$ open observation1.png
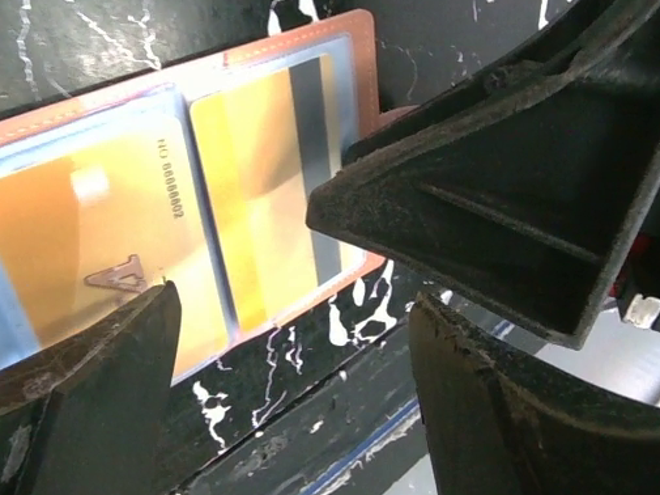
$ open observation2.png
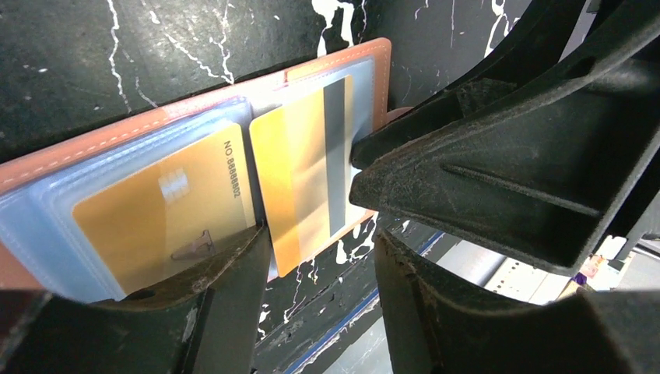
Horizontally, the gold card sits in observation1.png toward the left.
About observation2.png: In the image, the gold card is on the left.
